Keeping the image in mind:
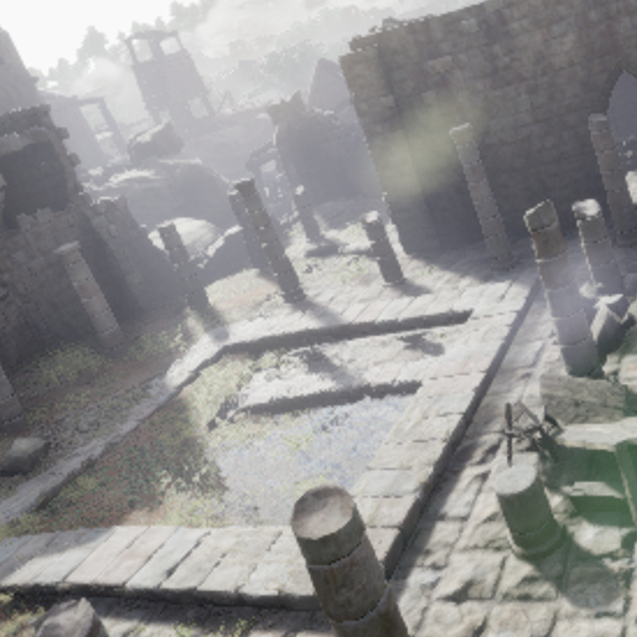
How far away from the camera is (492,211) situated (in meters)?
18.7

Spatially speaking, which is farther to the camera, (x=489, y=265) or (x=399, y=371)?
(x=489, y=265)

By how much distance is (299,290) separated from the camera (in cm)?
2326

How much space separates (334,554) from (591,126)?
13.9 metres

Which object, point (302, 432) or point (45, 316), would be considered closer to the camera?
point (302, 432)

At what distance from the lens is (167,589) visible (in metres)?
11.5

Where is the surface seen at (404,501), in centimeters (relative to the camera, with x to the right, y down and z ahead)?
(133, 259, 1115)

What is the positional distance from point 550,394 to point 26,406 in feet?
45.7

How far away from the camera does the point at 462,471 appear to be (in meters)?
11.7

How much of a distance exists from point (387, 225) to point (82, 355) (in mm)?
11814

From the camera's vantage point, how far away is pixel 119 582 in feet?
39.9

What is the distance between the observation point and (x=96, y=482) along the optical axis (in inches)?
660

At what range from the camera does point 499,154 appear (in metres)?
20.9

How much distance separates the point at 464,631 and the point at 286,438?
6.40 meters

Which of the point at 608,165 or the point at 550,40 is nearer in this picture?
the point at 608,165

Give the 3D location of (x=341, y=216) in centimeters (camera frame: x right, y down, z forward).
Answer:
(115, -450, 3230)

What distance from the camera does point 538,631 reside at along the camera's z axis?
8.37m

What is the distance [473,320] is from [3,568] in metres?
9.36

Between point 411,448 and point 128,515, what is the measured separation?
5714mm

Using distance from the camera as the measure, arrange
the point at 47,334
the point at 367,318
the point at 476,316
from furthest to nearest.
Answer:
1. the point at 47,334
2. the point at 367,318
3. the point at 476,316

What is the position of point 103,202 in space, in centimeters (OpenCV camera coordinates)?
(-667, -392, 2579)

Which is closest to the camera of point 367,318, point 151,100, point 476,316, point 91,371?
point 476,316

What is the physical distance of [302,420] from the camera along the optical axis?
1632 cm
